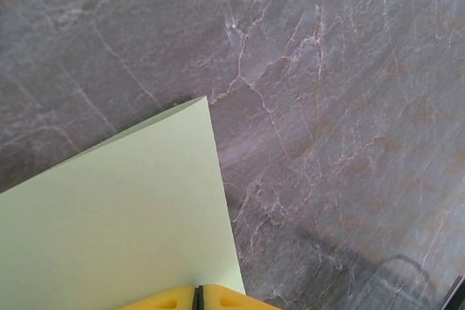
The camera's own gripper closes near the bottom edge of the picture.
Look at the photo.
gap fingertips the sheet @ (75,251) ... 4.2 centimeters
